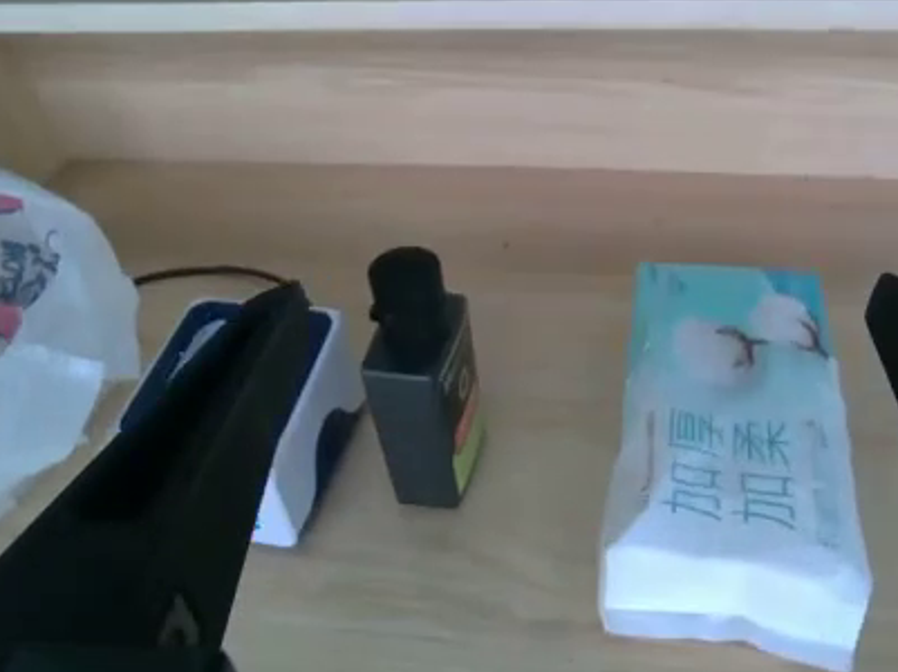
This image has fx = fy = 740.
estimated width of the tissue pack: 4.2 in
Distance (the tissue pack, the bottle): 5.8 in
